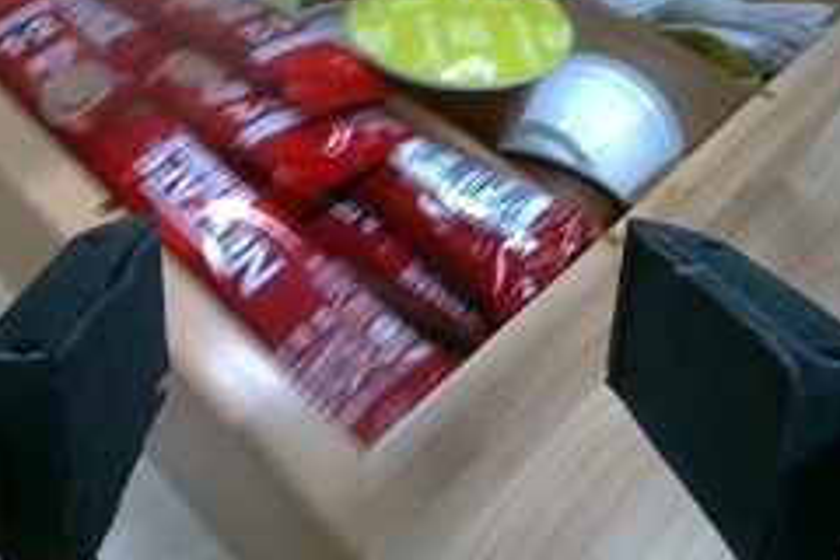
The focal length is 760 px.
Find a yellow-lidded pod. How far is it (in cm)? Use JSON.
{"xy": [460, 26], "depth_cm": 17.6}
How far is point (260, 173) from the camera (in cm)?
15.1
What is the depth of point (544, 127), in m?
0.202
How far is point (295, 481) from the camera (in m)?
0.114
